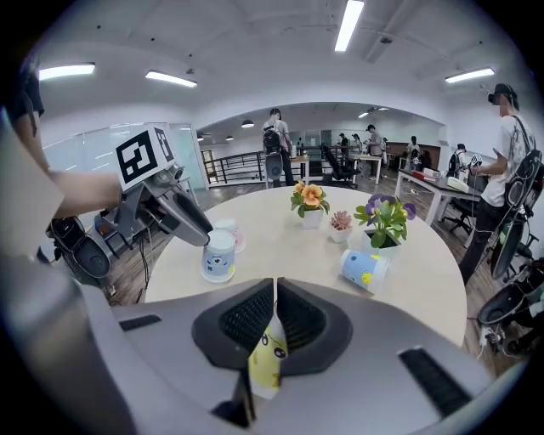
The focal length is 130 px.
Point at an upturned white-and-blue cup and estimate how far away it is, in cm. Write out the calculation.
Position in the image: (220, 256)
Edge pixels: (202, 254), (234, 256)
Span in pixels = √((234 - 202)² + (256 - 254)²) = 32 px
Actual span ≈ 5.2 cm
Distance = focal length · actual span / span in pixels = 130 · 5.2 / 32 = 21.1 cm
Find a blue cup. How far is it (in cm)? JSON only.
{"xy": [363, 268], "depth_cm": 18.3}
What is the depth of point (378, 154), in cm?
298.0
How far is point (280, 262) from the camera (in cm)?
29.3
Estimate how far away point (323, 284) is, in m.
0.228
